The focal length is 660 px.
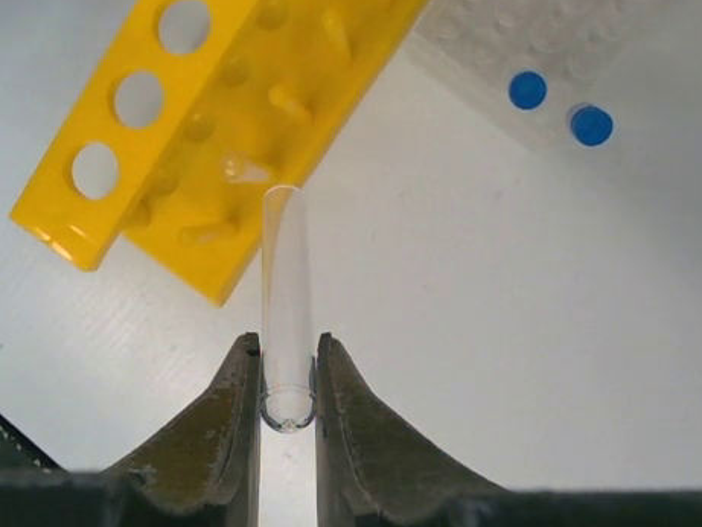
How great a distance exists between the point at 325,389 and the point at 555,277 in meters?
0.236

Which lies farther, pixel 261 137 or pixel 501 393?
pixel 501 393

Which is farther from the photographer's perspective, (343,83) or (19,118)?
(19,118)

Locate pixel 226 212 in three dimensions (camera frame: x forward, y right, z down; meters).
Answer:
(0.316, -0.061, -0.025)

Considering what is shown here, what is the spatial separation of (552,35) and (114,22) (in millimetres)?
213

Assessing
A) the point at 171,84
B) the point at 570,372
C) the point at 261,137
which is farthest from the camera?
the point at 570,372

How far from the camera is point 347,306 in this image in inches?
12.96

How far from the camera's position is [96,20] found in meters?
0.325

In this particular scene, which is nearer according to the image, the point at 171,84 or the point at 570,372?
the point at 171,84

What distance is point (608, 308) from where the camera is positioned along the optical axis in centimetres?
32.2

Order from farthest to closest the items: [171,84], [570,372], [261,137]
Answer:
[570,372], [261,137], [171,84]

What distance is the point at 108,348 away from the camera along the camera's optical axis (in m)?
0.339

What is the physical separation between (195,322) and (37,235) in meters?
0.107

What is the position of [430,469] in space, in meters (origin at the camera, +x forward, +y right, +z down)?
(0.078, 0.009, 0.024)

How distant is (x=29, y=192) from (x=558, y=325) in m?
0.243

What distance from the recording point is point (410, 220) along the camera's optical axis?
324 mm

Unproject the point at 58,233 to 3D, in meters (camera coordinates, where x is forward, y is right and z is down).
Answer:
(0.243, -0.112, -0.011)

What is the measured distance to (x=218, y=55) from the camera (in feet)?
0.766

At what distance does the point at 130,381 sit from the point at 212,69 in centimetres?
18.2

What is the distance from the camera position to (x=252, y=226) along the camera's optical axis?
316 mm

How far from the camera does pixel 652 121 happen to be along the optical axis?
313 mm

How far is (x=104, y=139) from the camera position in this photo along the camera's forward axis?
23.9 cm

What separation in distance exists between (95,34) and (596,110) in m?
0.242
